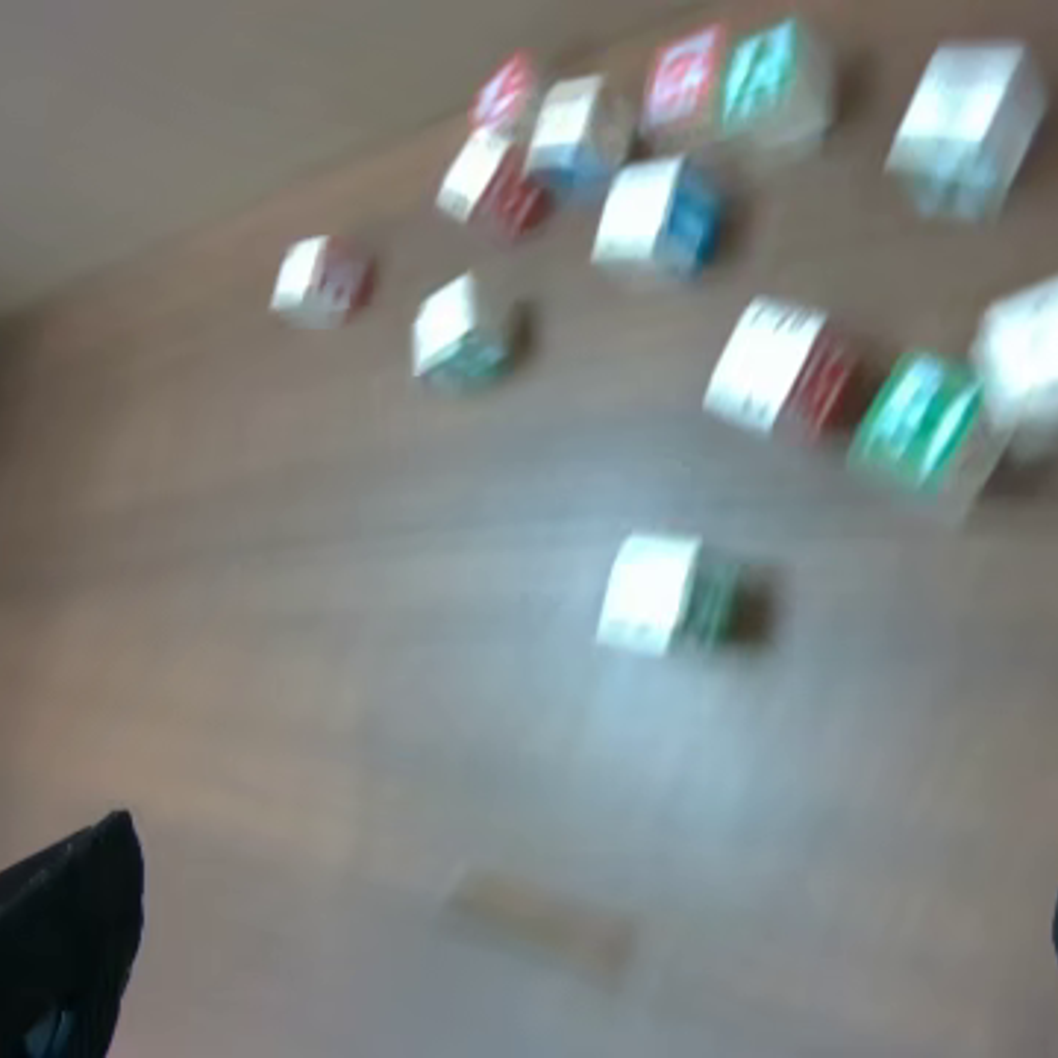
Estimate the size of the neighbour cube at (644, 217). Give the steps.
True span: about 4.6 cm
Edges: (603, 217), (718, 217)
Span in pixels = 718 - 603 = 115 px
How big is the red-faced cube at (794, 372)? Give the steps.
True span: about 4.4 cm
Edges: (723, 353), (850, 388)
Span in pixels = sqrt((850 - 723)^2 + (388 - 353)^2) = 132 px
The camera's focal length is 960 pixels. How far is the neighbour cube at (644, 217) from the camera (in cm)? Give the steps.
Depth = focal length * true span / span in pixels = 960 * 4.6 / 115 = 38.4 cm
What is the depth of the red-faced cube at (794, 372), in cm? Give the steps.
Depth = focal length * true span / span in pixels = 960 * 4.4 / 132 = 32.0 cm
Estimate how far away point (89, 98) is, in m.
0.537
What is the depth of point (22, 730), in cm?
63.6
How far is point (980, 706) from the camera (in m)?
0.273
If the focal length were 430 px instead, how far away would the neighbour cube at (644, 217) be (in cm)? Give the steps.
Depth = focal length * true span / span in pixels = 430 * 4.6 / 115 = 17.2 cm
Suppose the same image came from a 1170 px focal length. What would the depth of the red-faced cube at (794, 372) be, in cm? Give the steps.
Depth = focal length * true span / span in pixels = 1170 * 4.4 / 132 = 39.0 cm
